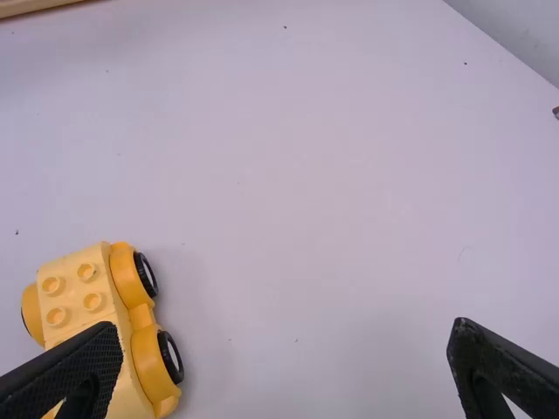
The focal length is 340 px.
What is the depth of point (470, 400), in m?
0.08
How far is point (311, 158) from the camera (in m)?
0.25
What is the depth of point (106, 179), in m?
0.24
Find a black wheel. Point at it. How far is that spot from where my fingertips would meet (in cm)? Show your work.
Where the fingertips would meet: pixel (283, 339), depth ≈ 9.5 cm
Black wheel: pixel (168, 346), depth ≈ 16.4 cm
Forward = object depth - fingertip depth = 16.4 - 9.5 = 6.9 cm
Right of the fingertips ≈ -5.5 cm
Down from the fingertips ≈ 2.9 cm
Total distance = sqrt(forward^2 + right^2 + down^2) = sqrt(6.9^2 + (-5.5)^2 + 2.9^2) = 9.3 cm
